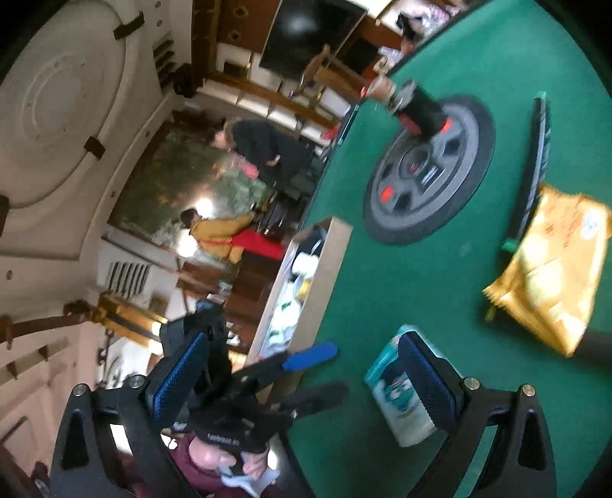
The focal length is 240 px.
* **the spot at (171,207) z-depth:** 111.4 inches.
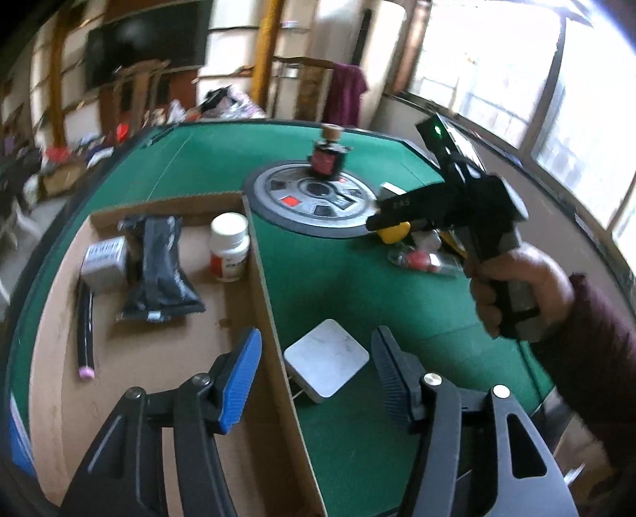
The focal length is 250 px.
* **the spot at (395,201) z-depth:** 8.3 inches.
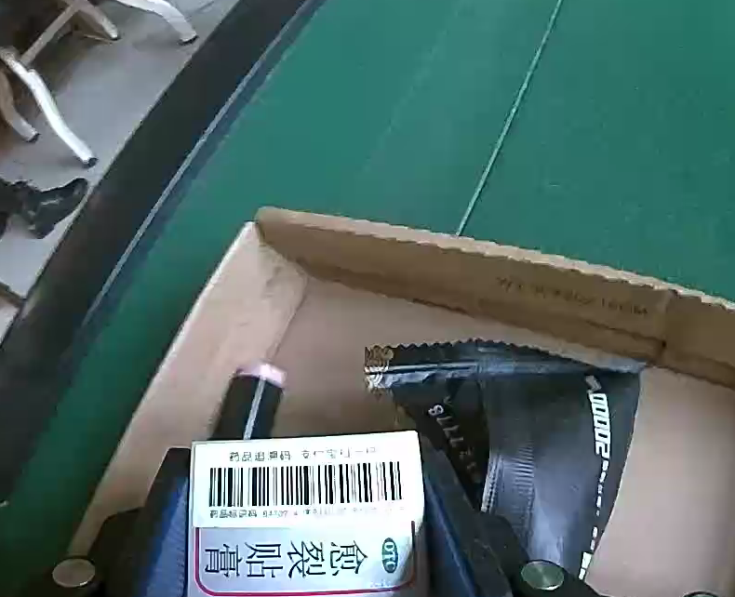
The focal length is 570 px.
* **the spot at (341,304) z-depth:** 7.4 inches.
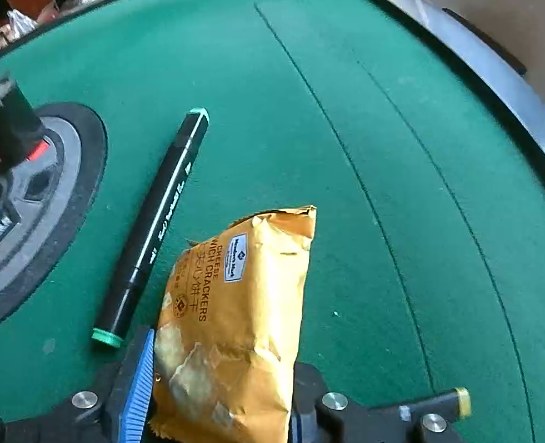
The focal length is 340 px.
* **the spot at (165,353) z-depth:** 3.9 inches.
